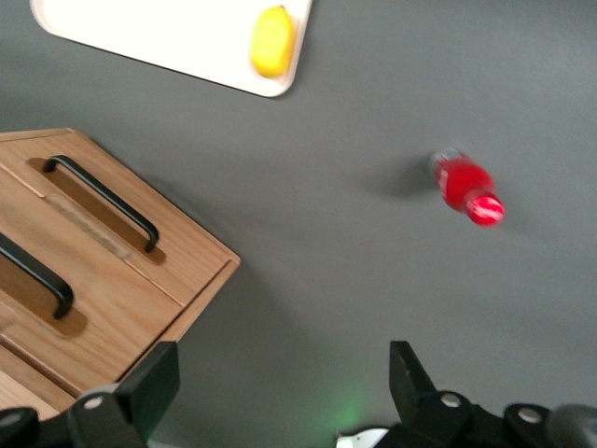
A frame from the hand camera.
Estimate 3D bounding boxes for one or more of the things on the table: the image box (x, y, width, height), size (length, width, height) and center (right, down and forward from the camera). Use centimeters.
1. red bottle: [430, 148, 76, 79], [4.3, 3.9, 18.8], [17.9, -5.1, 39.8] cm

